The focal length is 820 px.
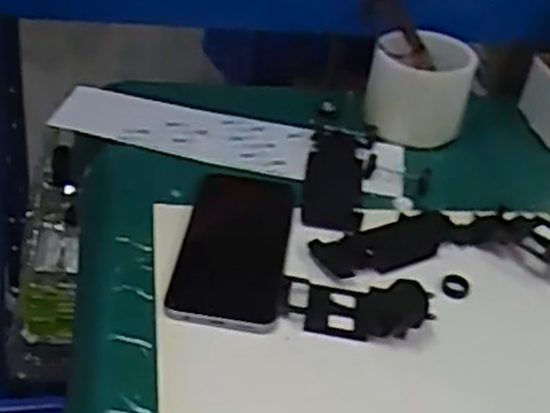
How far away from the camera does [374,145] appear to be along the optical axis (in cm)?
71.0

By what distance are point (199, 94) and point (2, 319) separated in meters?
0.69

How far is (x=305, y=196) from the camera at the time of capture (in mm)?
639

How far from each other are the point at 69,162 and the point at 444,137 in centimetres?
55.3

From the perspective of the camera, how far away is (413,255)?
594mm

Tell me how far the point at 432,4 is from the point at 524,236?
253mm

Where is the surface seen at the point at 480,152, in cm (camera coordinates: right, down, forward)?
(18.0, -4.7, 72.9)

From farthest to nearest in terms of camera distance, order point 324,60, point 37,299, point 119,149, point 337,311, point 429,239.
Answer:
1. point 37,299
2. point 324,60
3. point 119,149
4. point 429,239
5. point 337,311

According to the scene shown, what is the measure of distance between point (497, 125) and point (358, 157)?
164 mm

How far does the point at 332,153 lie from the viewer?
69.2cm

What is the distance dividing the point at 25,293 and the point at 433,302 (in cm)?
55.8

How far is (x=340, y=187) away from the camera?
0.65m

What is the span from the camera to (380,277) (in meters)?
0.57

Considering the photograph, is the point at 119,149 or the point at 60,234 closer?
the point at 119,149

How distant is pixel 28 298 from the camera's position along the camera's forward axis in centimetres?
93.6

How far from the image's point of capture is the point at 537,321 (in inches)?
21.98

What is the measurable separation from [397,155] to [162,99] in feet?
0.72

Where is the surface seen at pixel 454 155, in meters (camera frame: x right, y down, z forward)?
(0.155, -0.044, 0.717)

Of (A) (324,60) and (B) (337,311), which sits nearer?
(B) (337,311)

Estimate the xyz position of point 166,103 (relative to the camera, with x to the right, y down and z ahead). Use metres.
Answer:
(-0.098, -0.093, 0.743)

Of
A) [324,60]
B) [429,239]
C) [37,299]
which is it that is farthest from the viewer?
[37,299]

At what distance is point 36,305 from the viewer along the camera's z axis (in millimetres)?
933
